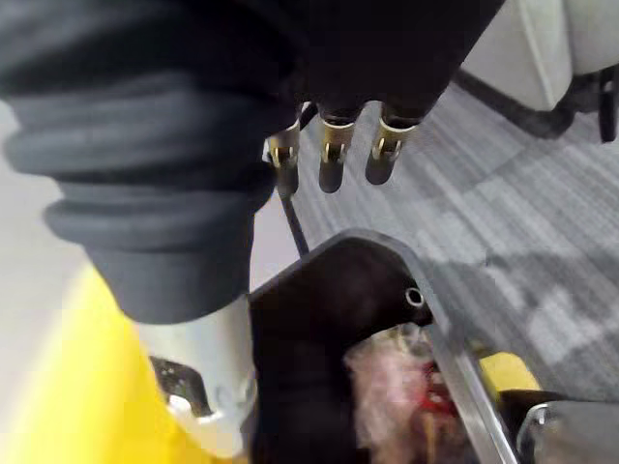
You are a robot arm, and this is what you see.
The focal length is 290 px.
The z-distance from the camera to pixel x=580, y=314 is 44 cm.
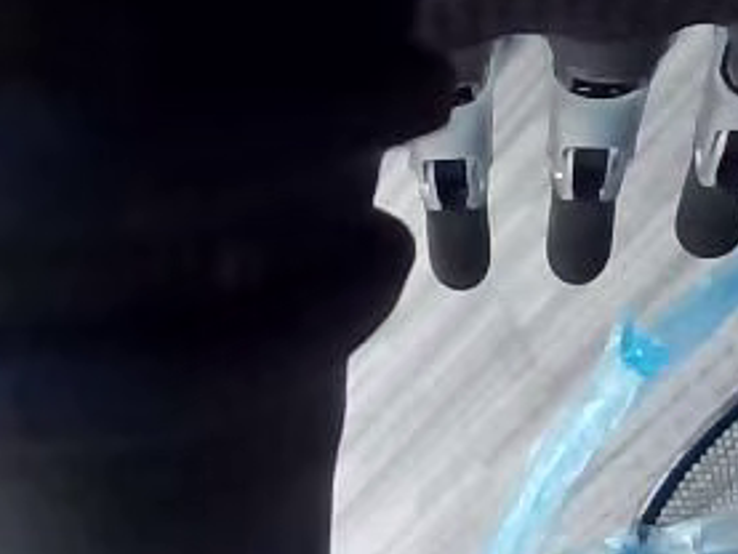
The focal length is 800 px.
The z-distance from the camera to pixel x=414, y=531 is 86 cm.
